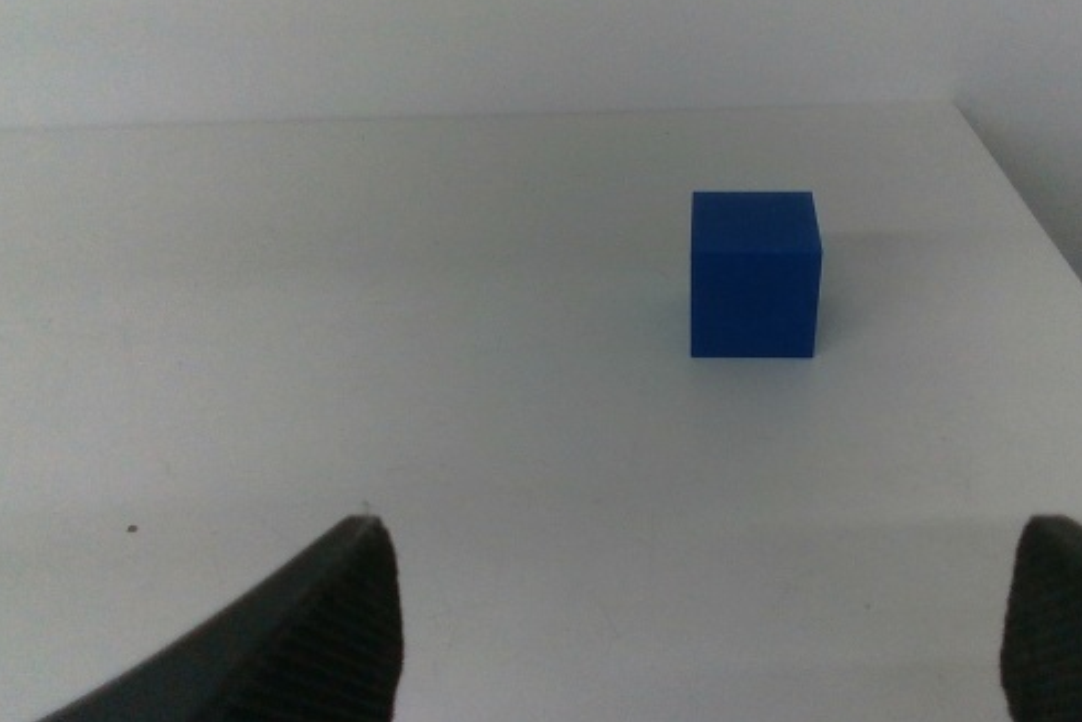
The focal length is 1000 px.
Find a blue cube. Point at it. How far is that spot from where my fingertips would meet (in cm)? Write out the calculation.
Where the fingertips would meet: at (698, 601), depth ≈ 11.9 cm
Blue cube: at (756, 246), depth ≈ 36.8 cm
Forward = object depth - fingertip depth = 36.8 - 11.9 = 24.9 cm
Right of the fingertips ≈ 3.7 cm
Down from the fingertips ≈ -6.4 cm
Straight-line distance = √(forward² + right² + down²) = √(24.9² + 3.7² + (-6.4)²) = 26.0 cm
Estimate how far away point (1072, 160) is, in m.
0.634
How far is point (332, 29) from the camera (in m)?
0.576
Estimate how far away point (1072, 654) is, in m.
0.101
